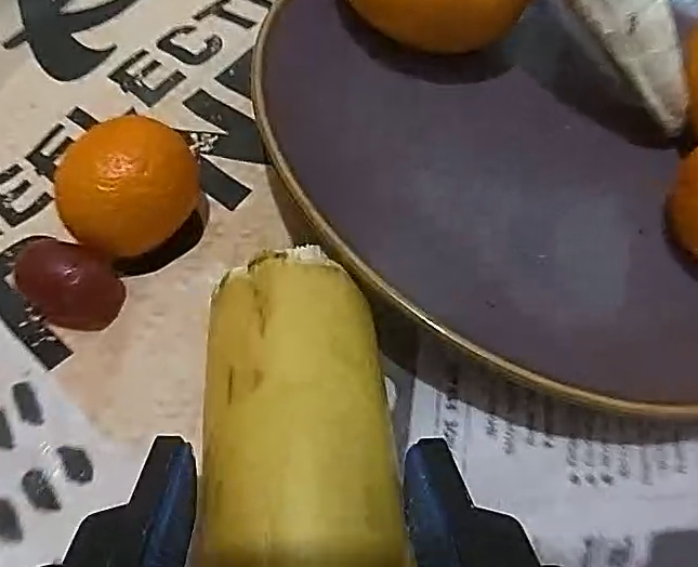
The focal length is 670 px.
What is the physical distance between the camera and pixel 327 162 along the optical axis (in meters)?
0.161

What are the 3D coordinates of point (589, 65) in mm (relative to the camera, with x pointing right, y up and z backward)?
(81, 73, -207)

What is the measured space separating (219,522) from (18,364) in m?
0.076

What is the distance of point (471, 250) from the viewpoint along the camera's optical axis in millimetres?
162

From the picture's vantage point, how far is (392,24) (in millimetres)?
183

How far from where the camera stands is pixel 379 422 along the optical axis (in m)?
0.118

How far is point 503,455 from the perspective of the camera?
142 mm

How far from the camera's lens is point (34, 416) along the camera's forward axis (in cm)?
14.2

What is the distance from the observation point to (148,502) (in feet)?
0.307

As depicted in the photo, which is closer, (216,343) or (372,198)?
(216,343)

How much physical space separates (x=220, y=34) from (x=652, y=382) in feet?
0.547

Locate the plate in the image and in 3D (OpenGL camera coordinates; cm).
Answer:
(530,250), at (4.6, 0.8, -16.6)

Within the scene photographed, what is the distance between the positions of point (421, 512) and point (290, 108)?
0.108 meters

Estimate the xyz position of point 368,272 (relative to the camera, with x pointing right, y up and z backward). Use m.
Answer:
(0.004, 0.002, -0.138)

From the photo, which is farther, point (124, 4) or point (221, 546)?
point (124, 4)

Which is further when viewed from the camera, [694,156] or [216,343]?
[694,156]

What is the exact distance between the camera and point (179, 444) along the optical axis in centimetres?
11.1

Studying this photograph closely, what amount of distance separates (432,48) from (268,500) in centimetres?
14.0
